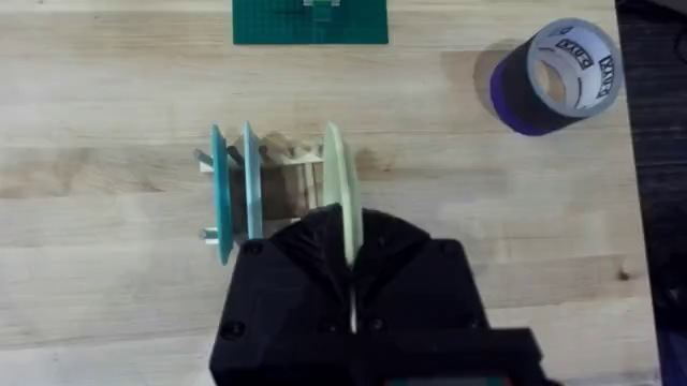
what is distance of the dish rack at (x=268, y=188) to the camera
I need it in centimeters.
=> That's 39.0 centimetres.
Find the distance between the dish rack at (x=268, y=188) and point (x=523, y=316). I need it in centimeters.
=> About 29.3 centimetres, straight-line.
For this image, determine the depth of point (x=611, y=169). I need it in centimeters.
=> Point (x=611, y=169) sits about 43.2 centimetres away.
